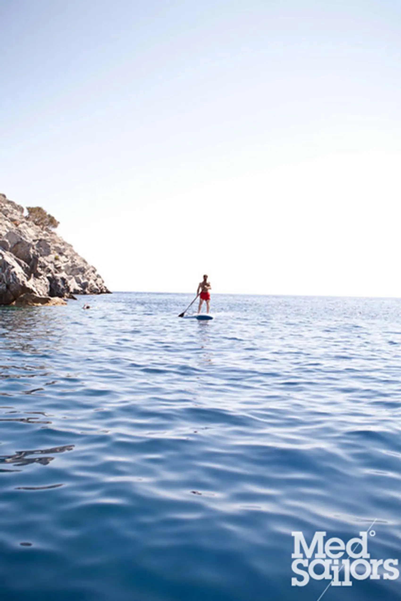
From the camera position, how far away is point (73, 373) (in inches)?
391

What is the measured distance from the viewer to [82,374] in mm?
9891

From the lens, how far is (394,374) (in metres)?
11.1

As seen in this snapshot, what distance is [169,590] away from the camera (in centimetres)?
277

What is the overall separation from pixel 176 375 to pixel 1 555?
23.4 ft

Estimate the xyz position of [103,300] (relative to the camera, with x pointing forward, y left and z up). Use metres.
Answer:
(65.56, 14.73, -0.05)

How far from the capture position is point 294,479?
4.51 metres

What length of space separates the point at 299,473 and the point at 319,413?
262 centimetres

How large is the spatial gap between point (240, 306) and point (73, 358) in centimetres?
5304

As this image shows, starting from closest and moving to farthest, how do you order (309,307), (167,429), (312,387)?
(167,429)
(312,387)
(309,307)

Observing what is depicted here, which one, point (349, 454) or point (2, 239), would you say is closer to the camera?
point (349, 454)

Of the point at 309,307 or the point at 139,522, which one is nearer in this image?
the point at 139,522

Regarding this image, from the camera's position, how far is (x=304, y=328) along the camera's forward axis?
26547 millimetres

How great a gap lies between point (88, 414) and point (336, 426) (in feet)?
12.3

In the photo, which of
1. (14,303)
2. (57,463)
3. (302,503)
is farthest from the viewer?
(14,303)

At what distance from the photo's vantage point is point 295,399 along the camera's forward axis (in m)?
8.06

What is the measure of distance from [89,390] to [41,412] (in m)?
1.65

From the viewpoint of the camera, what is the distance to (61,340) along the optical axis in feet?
52.1

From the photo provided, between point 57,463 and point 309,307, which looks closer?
point 57,463

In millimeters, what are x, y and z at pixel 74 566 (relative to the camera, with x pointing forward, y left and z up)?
(2961, 859, -1824)

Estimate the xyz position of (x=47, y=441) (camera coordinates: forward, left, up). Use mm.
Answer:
(5445, 1930, -1770)

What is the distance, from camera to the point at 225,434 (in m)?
5.98

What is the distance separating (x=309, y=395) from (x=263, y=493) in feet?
14.8
